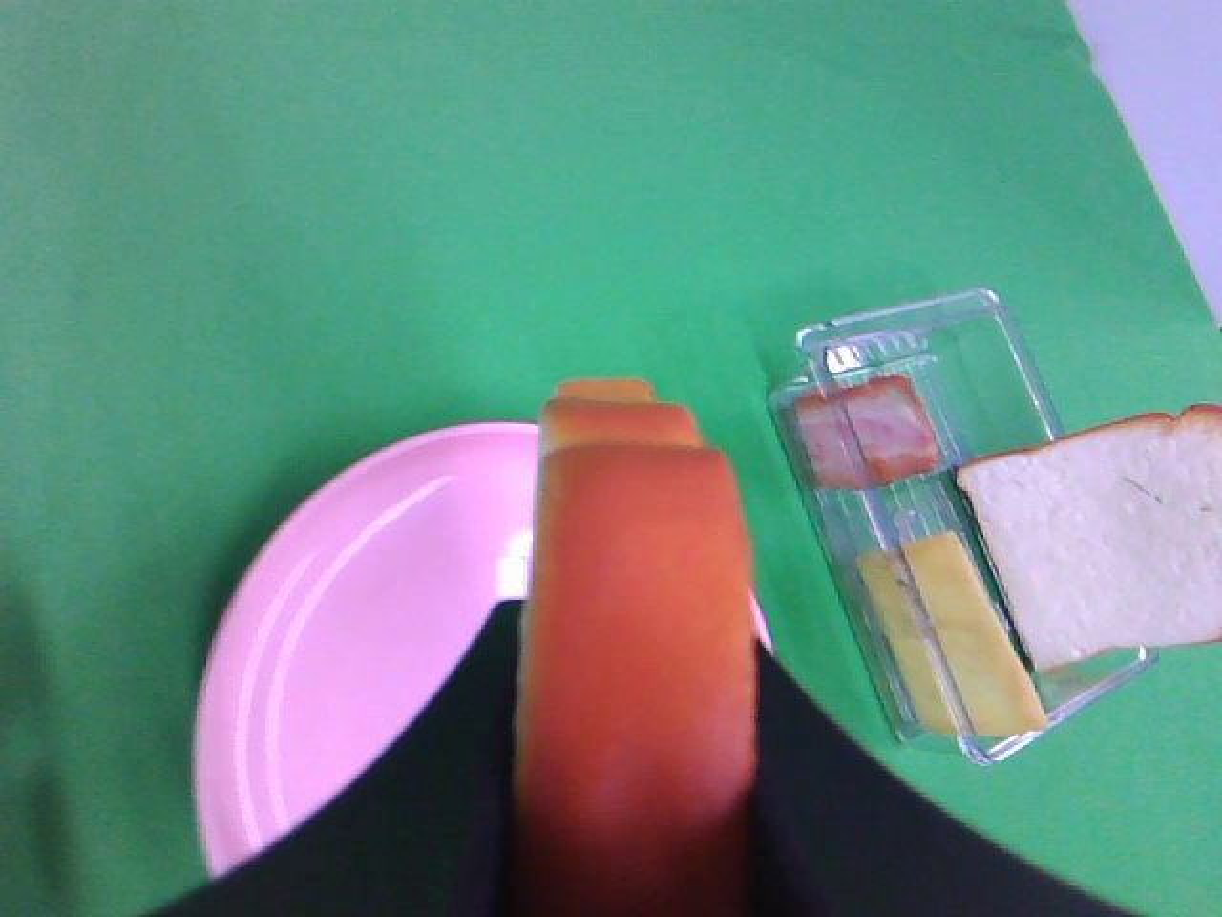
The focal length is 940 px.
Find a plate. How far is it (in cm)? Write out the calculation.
Location: (363, 602)
Opposite edges: (194, 793), (524, 424)
Span in pixels = sqrt((524 - 194)**2 + (793 - 424)**2) = 495 px
Actual span ~ 16.0 cm
Depth = focal length * actual span / span in pixels = 940 * 16.0 / 495 = 30.4 cm
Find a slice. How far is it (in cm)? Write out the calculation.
Location: (634, 765)
Opposite edges: (521, 679), (755, 683)
Span in pixels = sqrt((755 - 521)**2 + (683 - 679)**2) = 234 px
Actual span ~ 2.0 cm
Depth = focal length * actual span / span in pixels = 940 * 2.0 / 234 = 8.0 cm
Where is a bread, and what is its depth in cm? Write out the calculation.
Location: (1100, 520)
Opposite edges: (1087, 433), (1126, 647)
Span in pixels = sqrt((1126 - 1087)**2 + (647 - 433)**2) = 218 px
Actual span ~ 10.0 cm
Depth = focal length * actual span / span in pixels = 940 * 10.0 / 218 = 43.1 cm
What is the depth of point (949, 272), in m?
0.548
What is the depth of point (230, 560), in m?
0.325
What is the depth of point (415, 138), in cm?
41.3
